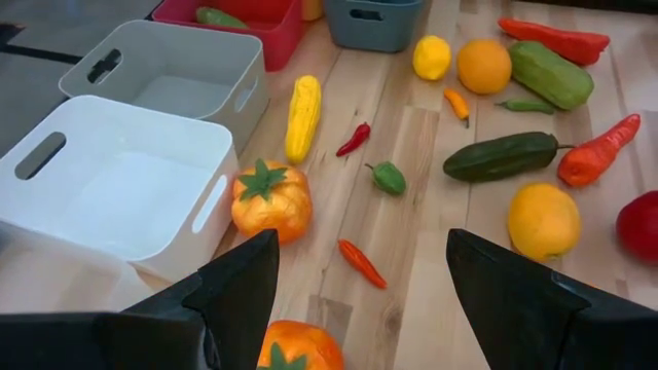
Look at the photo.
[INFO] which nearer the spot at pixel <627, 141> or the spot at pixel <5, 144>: the spot at pixel <627, 141>
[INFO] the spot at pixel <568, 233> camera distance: 27.2 centimeters
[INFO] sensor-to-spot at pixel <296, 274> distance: 31.2 centimeters
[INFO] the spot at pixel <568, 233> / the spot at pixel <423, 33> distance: 37.0 centimeters
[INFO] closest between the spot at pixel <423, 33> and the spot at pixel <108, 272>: the spot at pixel <108, 272>
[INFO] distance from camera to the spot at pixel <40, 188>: 32.7 centimeters
